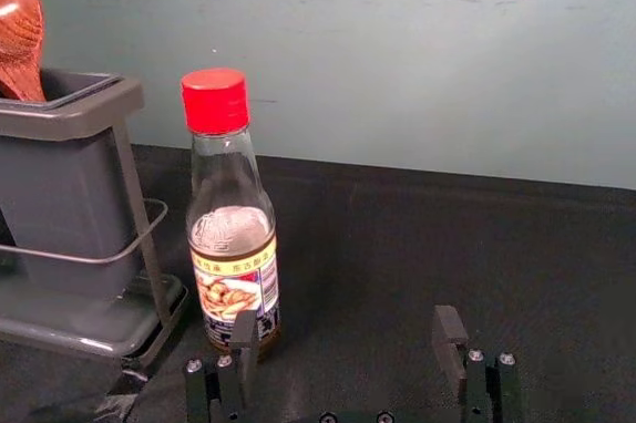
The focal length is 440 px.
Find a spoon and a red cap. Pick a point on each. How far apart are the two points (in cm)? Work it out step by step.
Spoon: pixel (2, 16), depth ≈ 22.1 cm
Red cap: pixel (214, 93), depth ≈ 19.6 cm
Difference in the image plane ≈ 12.2 cm
Depth difference = 22.1 − 19.6 = 2.5 cm
Distance = √(difference in the image plane² + depth difference²) = √(12.2² + 2.5²) = 12.5 cm
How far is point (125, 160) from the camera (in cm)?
22.2
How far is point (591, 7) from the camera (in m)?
0.641
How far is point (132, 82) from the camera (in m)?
0.222
